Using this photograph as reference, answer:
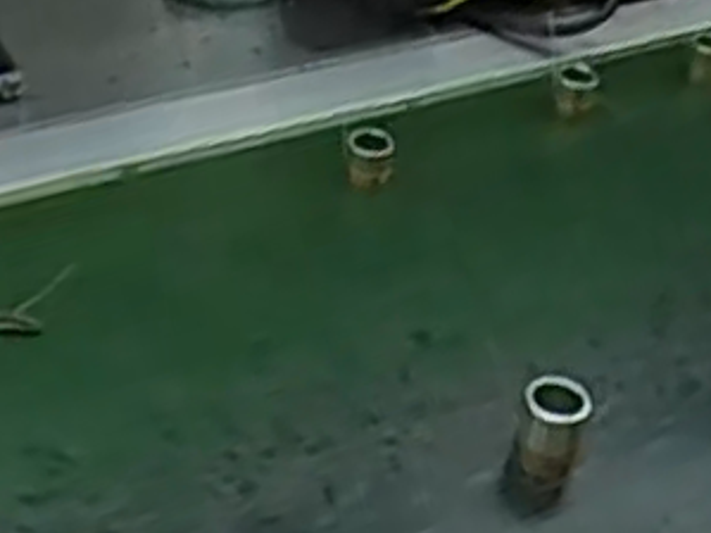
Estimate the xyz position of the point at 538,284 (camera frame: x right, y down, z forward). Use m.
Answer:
(0.077, 0.008, 0.622)

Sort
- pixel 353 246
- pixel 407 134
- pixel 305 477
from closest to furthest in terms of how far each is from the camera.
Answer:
1. pixel 305 477
2. pixel 353 246
3. pixel 407 134

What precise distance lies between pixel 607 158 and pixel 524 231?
2.94 inches

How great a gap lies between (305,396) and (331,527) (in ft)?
0.201

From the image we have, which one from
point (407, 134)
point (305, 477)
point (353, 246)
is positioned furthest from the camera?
point (407, 134)

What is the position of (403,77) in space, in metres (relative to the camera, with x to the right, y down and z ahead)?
(0.023, -0.092, 0.727)

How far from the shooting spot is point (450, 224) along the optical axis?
0.644 meters

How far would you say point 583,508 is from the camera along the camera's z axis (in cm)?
51.7

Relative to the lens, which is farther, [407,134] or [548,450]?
[407,134]

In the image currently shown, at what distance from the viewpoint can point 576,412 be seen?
1.684 feet

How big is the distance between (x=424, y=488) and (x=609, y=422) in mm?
81

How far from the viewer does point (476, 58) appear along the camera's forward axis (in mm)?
756

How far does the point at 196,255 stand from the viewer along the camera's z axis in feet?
1.964

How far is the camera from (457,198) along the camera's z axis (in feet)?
2.172

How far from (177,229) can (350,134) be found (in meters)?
0.093

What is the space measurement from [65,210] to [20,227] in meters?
0.024

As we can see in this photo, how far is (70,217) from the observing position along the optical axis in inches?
23.98

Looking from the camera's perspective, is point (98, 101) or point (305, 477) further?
point (98, 101)

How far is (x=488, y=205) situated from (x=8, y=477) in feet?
0.869

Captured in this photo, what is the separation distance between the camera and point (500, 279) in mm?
616

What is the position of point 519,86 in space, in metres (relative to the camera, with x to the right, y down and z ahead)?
(0.080, -0.088, 0.728)

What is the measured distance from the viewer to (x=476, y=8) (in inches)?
31.02

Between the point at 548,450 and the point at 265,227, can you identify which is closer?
the point at 548,450
